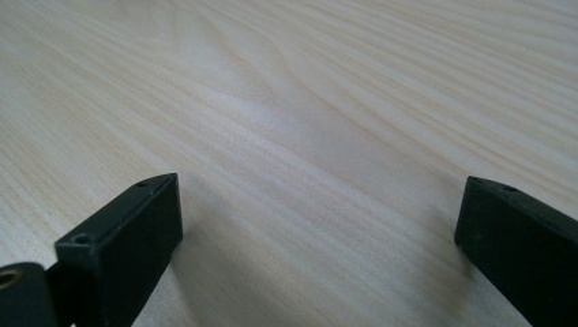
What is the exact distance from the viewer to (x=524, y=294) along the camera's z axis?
65 mm

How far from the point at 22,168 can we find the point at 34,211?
0.021 metres

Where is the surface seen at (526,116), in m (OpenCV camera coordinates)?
(0.096, -0.019, 0.118)

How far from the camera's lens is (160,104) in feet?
0.407

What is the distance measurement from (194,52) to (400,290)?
12.9 centimetres

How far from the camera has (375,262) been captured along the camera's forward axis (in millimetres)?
94

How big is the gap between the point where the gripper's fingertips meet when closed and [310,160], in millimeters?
10

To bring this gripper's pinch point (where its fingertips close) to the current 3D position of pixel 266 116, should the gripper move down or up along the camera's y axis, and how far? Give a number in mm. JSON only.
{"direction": "up", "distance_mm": 28}

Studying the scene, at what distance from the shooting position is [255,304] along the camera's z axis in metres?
0.089

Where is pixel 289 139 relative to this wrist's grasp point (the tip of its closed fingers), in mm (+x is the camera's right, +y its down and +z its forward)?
(-8, -18, 3)

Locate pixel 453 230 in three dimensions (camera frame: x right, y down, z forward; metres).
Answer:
(0.055, 0.022, 0.098)

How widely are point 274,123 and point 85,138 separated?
0.248 ft

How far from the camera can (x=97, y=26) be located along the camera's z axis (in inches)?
5.77

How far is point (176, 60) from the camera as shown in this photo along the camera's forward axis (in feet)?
0.444

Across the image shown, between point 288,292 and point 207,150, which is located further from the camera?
point 207,150

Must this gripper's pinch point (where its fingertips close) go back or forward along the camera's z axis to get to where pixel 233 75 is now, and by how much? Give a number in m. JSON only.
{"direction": "forward", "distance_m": 0.018}

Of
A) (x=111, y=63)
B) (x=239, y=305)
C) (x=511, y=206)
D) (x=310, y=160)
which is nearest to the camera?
(x=511, y=206)

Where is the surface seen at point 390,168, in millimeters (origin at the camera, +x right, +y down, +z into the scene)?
(38, 1, 109)

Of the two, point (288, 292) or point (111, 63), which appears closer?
point (288, 292)

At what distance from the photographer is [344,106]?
0.122m

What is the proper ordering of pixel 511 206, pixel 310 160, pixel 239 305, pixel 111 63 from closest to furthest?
pixel 511 206 → pixel 239 305 → pixel 310 160 → pixel 111 63

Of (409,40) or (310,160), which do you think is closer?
(310,160)

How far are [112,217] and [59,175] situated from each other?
0.070 m

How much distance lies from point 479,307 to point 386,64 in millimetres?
99

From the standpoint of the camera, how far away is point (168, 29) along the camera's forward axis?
0.145 meters

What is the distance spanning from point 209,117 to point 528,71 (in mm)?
139

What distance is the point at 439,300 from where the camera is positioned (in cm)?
8.9
